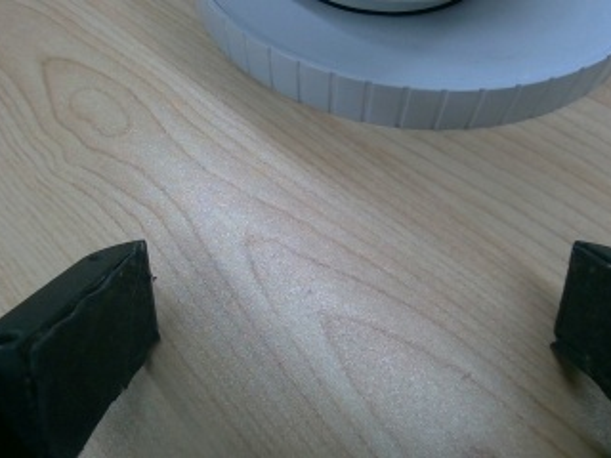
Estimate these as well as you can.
- Is the surface at (518, 239) in front of the surface at (142, 273), as seen from the camera? Yes or no?
= no
- how far is it the surface at (577, 65) to the surface at (44, 136)
Measure in cm.
= 15
- Is the surface at (44, 136) nearer to the point the photo was taken from than the surface at (333, 334)? Yes or no?
= no
- If you measured from the camera, would the surface at (577, 65) or the surface at (550, 376) be closer?
= surface at (550, 376)
- Give me the depth of the surface at (455, 413). Measure in cm.
= 9
- Estimate how far the surface at (455, 413) lies from the surface at (550, 376) in the physical scene. Measure in cm.
= 2
- how far away is the surface at (333, 334) from the surface at (142, 273)
Measure in cm.
= 4
